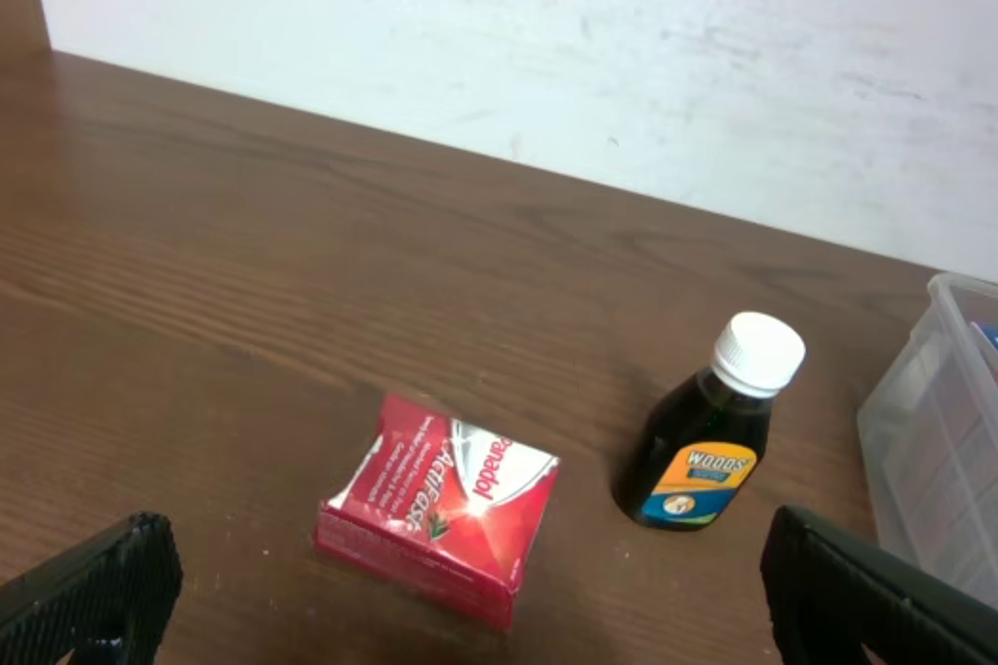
Calling sorted(objects, key=lambda o: o.y) on pixel coordinates with y pointing down, which is last, the white cap located at (758, 349) or the small dark bottle located at (699, 454)?
the small dark bottle

If the camera panned left, would the container located at (966, 505)'s distance from the centre of the view grow?
yes

Would turning the camera to the left make the white cap located at (758, 349) drift toward the edge of the frame?
yes

